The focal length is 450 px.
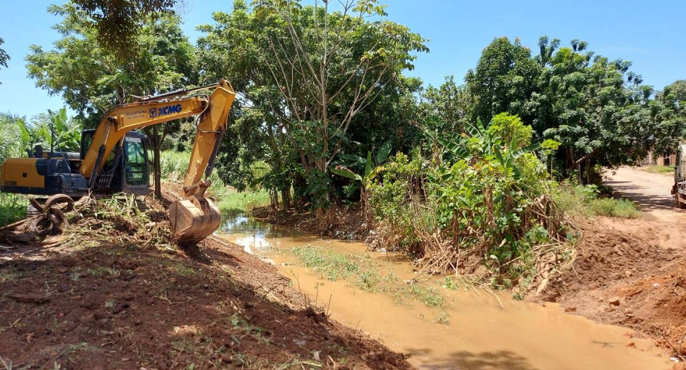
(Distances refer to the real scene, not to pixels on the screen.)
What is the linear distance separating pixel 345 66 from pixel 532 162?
8.40 m

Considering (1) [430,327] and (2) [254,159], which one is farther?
(2) [254,159]

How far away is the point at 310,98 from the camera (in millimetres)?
16062

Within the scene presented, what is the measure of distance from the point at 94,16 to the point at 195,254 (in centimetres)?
529

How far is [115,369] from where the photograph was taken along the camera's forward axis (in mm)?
3389

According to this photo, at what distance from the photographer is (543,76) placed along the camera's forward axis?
1593cm

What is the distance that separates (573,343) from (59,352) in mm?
5826

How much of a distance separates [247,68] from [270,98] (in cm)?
139

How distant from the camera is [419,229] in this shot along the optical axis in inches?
396

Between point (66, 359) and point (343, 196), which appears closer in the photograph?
point (66, 359)

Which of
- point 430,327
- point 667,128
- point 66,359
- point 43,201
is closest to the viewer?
point 66,359

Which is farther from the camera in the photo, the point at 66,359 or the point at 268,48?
the point at 268,48

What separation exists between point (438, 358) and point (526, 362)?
40.6 inches

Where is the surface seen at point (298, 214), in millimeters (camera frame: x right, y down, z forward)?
(-1695, 1115, 17281)

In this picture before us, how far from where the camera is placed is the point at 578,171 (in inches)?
623

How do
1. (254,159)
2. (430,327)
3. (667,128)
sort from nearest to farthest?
1. (430,327)
2. (667,128)
3. (254,159)

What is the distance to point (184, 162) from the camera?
84.7ft

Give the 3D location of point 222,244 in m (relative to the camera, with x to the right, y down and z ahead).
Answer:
(-2.78, 1.37, 10.40)

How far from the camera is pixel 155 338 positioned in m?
3.98

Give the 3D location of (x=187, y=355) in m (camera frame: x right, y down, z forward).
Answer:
(-1.29, 1.41, 3.73)

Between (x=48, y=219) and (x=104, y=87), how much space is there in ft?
28.6

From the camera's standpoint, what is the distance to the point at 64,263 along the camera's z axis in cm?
588

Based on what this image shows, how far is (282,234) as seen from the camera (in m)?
14.8
